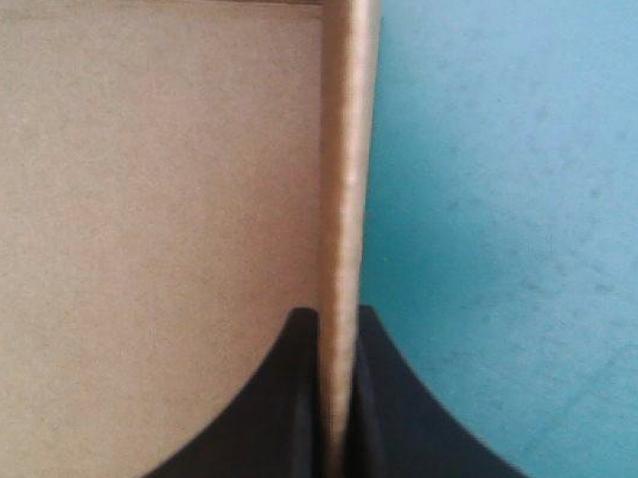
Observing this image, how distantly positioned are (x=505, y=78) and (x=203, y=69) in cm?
9.0

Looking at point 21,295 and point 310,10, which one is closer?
point 310,10

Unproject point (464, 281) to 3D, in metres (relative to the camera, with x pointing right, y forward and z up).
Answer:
(0.045, 0.184, -0.013)

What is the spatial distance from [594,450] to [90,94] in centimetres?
19.1

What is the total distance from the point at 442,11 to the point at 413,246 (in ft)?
0.235

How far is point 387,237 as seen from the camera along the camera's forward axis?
185 mm

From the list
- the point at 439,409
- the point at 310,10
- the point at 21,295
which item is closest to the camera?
the point at 439,409

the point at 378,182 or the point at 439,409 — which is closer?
the point at 439,409

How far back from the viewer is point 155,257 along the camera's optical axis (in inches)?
7.47

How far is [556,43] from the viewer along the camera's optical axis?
0.551 ft

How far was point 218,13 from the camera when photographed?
0.554 ft

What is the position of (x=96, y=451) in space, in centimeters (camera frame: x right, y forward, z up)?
(-7.6, 20.8, -7.2)

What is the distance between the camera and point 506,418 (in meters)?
0.190

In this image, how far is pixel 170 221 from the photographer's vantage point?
0.186 meters

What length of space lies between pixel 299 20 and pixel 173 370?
0.119 m

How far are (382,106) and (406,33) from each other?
0.074ft

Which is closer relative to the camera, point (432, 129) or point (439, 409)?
point (439, 409)

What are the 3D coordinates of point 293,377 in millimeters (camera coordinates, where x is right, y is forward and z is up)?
(-4, 92, -21)

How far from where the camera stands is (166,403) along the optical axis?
0.201 meters

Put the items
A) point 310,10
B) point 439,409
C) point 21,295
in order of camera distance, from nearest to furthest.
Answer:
1. point 439,409
2. point 310,10
3. point 21,295

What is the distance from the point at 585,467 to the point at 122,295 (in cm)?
15.6

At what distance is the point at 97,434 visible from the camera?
8.14 inches

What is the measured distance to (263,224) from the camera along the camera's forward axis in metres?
0.183
